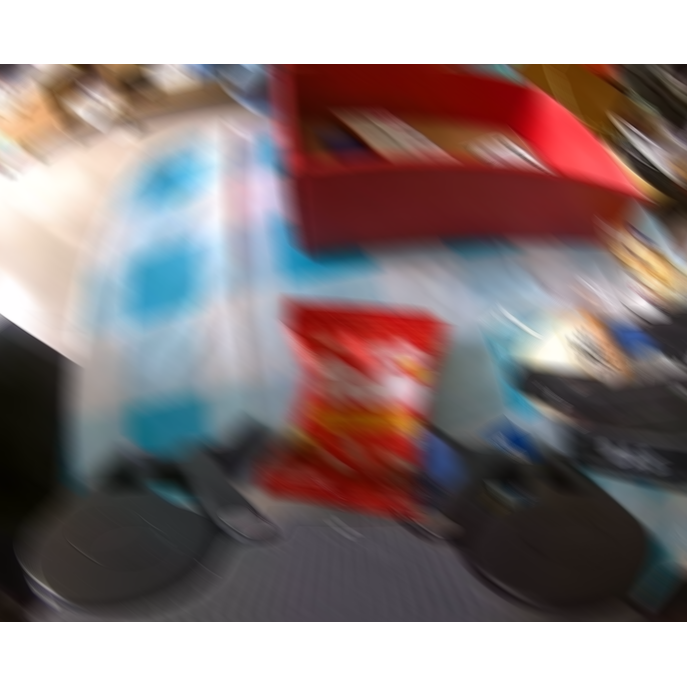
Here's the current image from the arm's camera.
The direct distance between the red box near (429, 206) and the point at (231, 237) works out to 128 mm.
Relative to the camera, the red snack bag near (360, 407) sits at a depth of 141 mm.
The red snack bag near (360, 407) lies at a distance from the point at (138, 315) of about 156 mm.
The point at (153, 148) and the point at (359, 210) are 895 mm apart.
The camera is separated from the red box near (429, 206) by 163 mm.
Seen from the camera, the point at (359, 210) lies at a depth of 160 mm.
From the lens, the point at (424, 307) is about 182 mm away.
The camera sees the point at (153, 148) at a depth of 655 mm.
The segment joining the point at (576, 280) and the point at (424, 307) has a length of 135 mm.
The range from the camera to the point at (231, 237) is 197 mm.
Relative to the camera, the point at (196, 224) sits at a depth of 203 mm.
